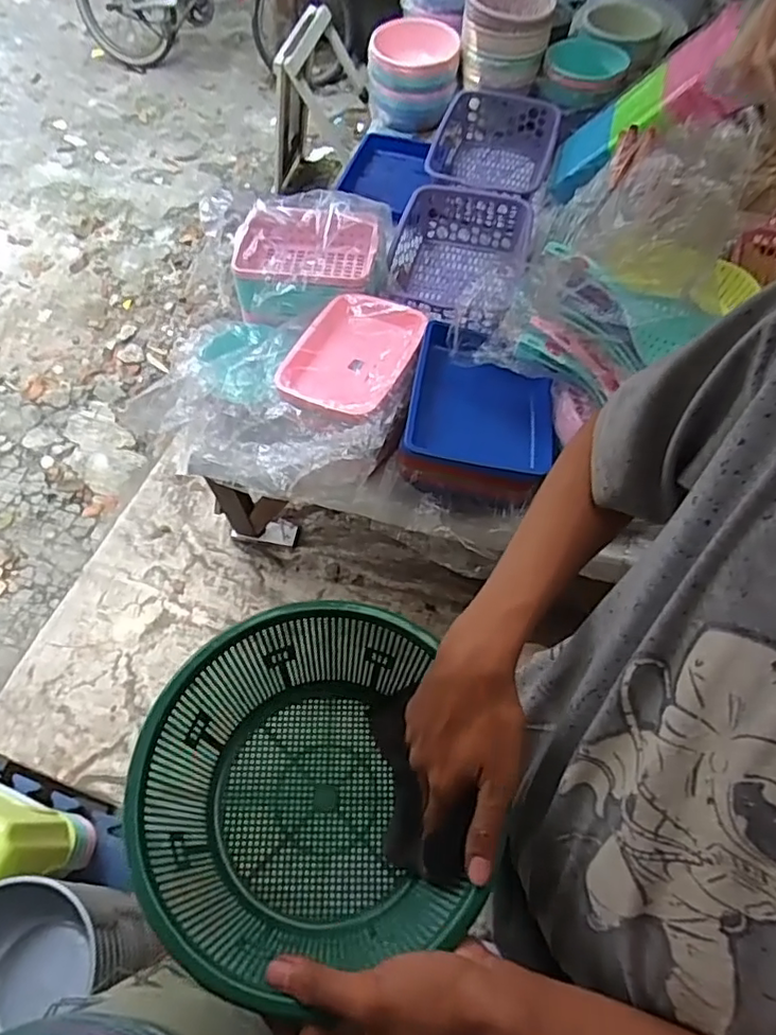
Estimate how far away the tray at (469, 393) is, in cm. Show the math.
Opposite edges: (410, 401), (553, 433)
Actual span ≈ 27.3 cm
Apparent span = √((553 − 410)² + (433 − 401)²) = 147 px
Focal length ≈ 620 px
Distance from the camera = focal length × actual span / apparent span = 620 × 27.3 / 147 = 115.1 cm
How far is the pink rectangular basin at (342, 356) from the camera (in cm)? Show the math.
Opposite edges: (387, 300), (315, 409)
Actual span ≈ 26.2 cm
Apparent span = √((387 − 315)² + (409 − 300)²) = 131 px
Distance from the camera = focal length × actual span / apparent span = 620 × 26.2 / 131 = 124.0 cm
